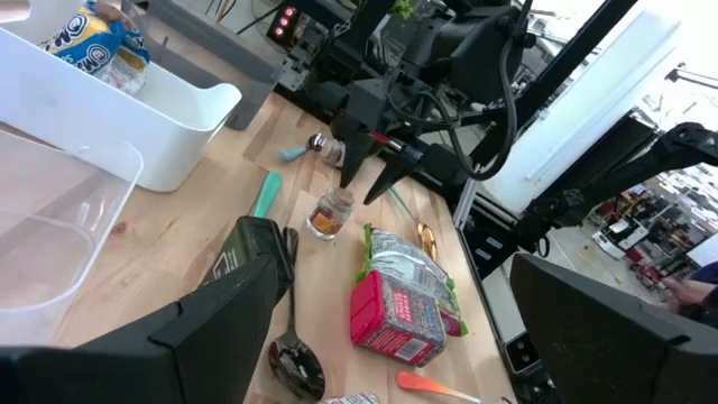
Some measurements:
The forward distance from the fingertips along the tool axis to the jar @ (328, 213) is 29.7 centimeters.
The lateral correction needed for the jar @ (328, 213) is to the left.
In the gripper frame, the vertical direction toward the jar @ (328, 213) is down.
